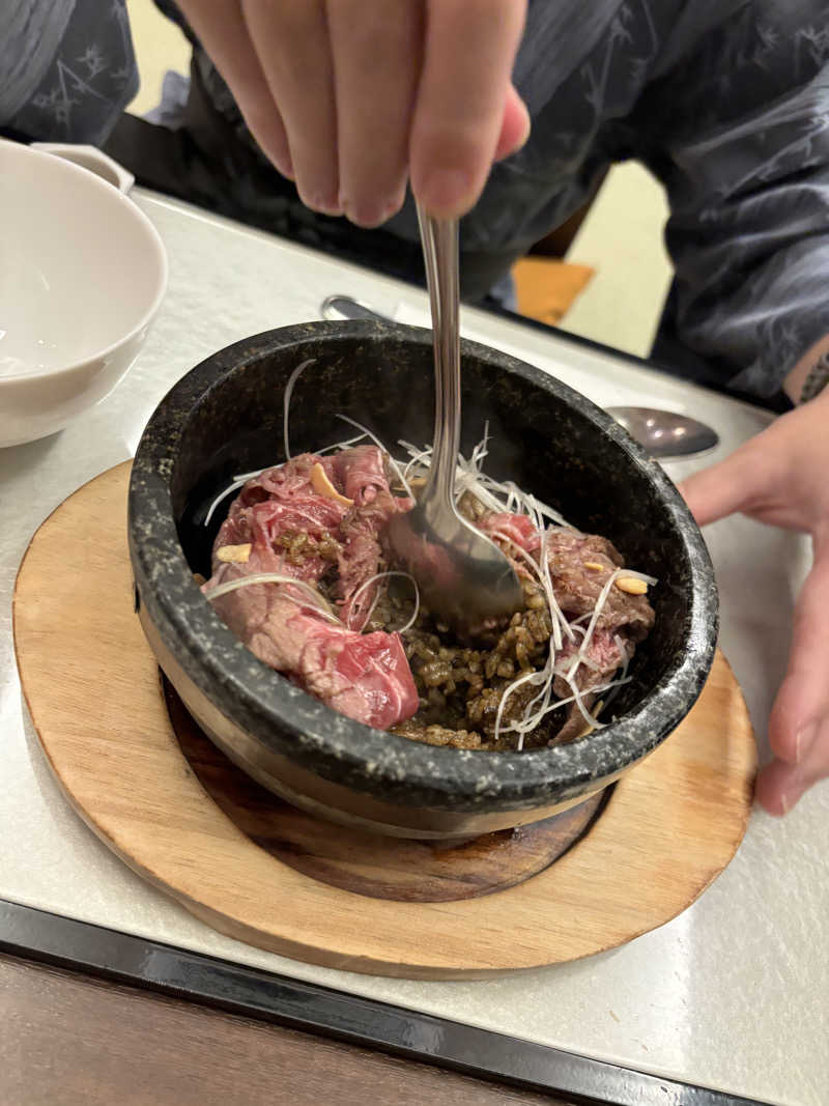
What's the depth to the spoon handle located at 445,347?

31.6 centimeters, roughly.

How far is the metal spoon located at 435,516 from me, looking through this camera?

Roughly 36.9 centimeters from the viewpoint.

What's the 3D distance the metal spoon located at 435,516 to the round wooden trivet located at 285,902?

The distance is about 11.8 centimeters.

